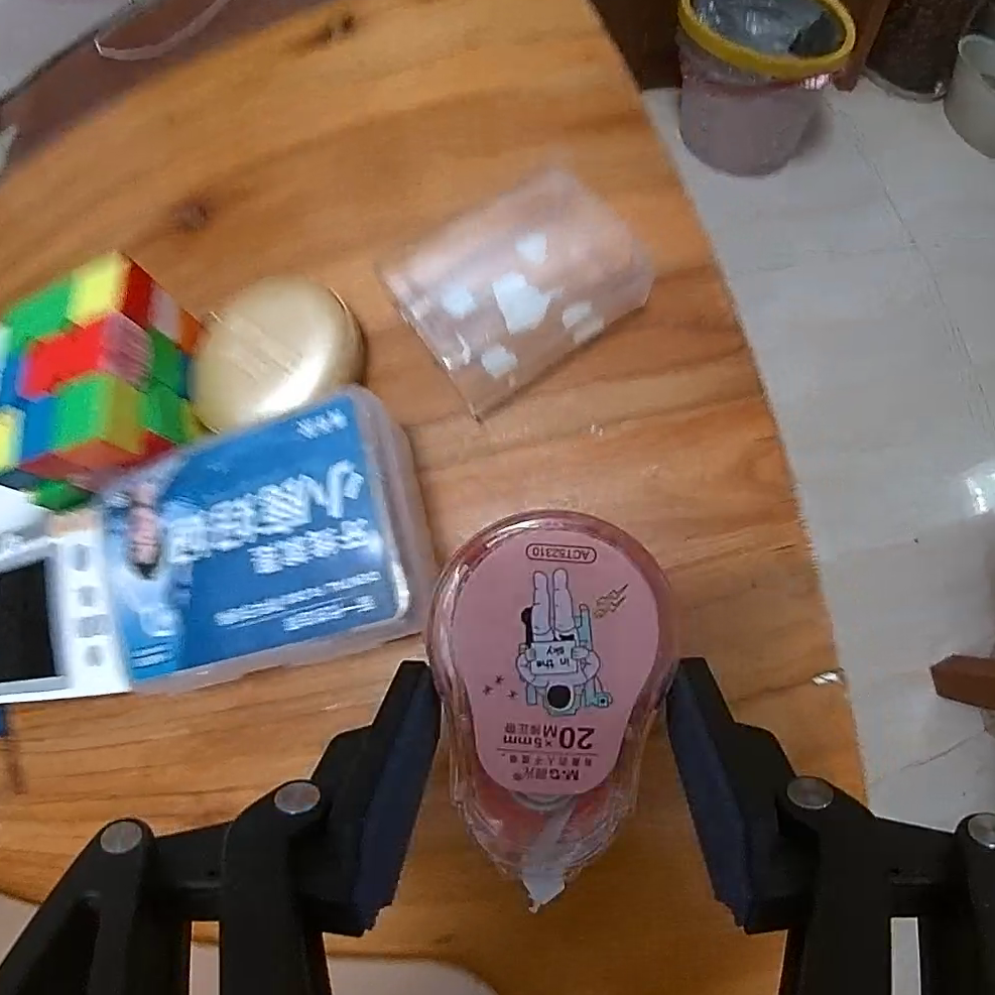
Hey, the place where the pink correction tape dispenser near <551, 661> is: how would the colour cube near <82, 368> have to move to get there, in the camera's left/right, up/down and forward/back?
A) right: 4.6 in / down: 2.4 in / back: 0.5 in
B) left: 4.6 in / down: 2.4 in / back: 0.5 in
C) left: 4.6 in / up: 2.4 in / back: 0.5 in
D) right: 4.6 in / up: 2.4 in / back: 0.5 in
A

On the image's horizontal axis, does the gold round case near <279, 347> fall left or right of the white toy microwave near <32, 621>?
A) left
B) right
B

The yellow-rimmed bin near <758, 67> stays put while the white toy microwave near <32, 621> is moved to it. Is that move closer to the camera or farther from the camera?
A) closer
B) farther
B

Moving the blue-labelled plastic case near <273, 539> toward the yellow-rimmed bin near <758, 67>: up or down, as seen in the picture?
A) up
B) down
A

